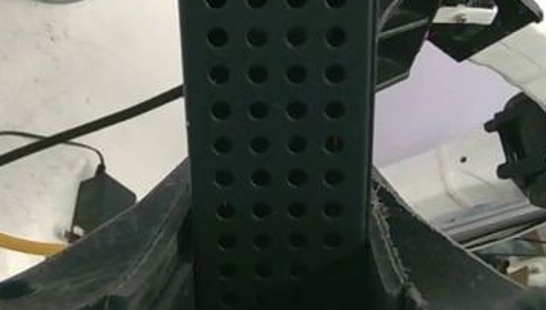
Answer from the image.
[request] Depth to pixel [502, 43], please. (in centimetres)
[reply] Roughly 39 cm.
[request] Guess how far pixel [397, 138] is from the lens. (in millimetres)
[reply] I'd estimate 964 mm.
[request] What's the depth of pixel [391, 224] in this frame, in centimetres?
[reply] About 10 cm.
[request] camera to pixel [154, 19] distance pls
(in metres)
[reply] The depth is 0.79 m.
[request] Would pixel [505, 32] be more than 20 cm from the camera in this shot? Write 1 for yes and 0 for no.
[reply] 1
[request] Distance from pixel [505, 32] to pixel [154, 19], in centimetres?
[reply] Around 51 cm, point to point.
